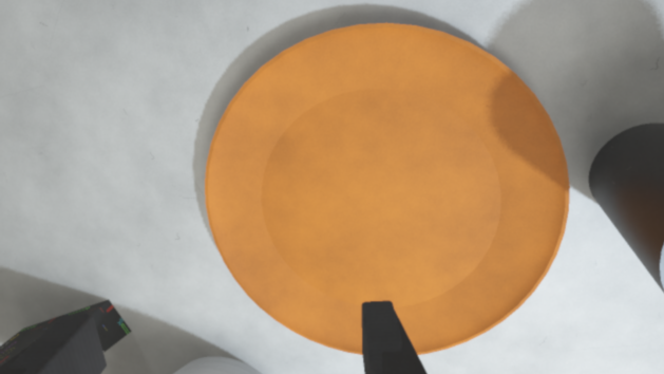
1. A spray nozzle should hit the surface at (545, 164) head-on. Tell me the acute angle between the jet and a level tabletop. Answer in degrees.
68 deg
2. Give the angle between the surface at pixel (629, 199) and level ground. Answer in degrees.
82 deg
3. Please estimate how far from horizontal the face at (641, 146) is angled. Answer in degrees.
82 deg
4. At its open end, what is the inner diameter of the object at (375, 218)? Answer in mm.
232 mm
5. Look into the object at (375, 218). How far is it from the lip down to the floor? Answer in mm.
13 mm
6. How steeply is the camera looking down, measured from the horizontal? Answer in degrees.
67 deg
